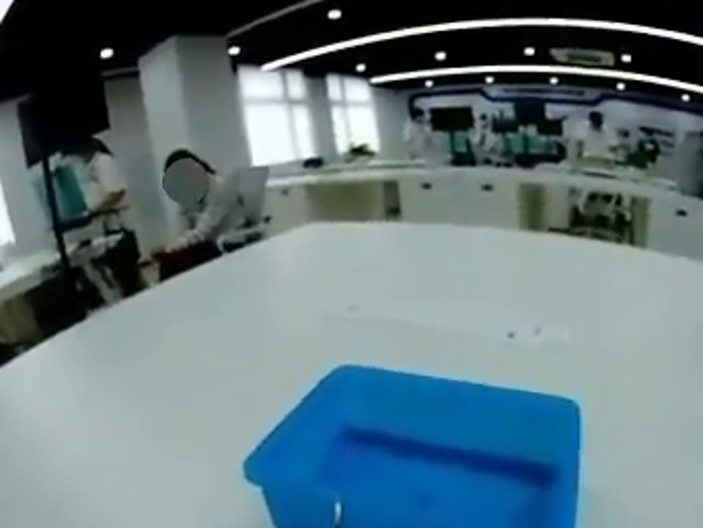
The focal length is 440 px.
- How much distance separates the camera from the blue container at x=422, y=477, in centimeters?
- 24.6 centimeters.
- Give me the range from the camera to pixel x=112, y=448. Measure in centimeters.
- 30.3 centimeters.
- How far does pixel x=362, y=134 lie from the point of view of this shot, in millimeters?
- 6242 millimeters.
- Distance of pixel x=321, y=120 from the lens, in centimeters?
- 616.2 centimeters.
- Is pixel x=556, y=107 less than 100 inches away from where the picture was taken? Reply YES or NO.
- NO.
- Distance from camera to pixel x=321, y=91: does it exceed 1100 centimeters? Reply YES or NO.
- NO.
